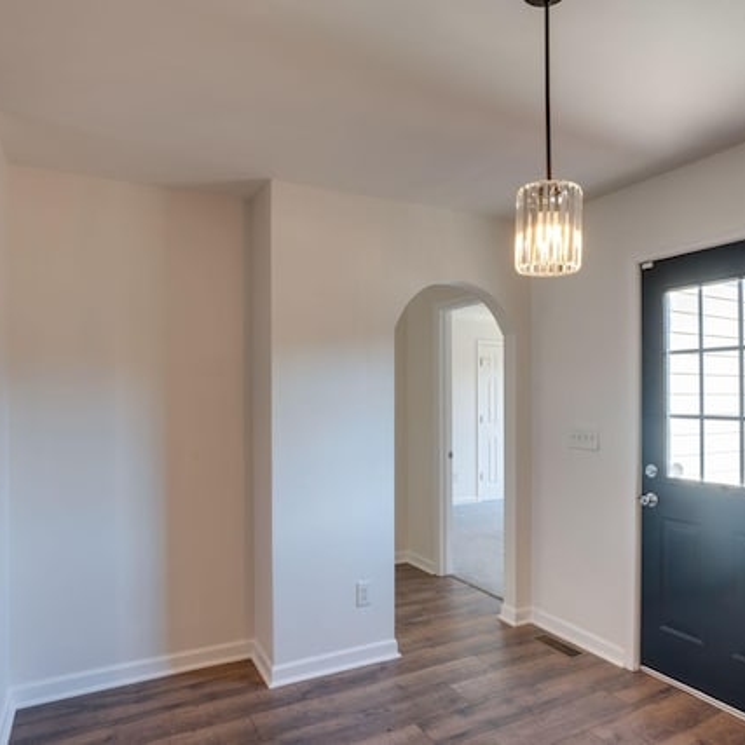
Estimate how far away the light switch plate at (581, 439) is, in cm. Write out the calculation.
Endpoints: (567, 440), (599, 442)
Actual size ≈ 18.3 cm
Size in pixels = √((599 - 567)² + (442 - 440)²) = 32 px
Focal length ≈ 600 px
Distance from the camera = focal length × actual size / size in pixels = 600 × 18.3 / 32 = 343.1 cm
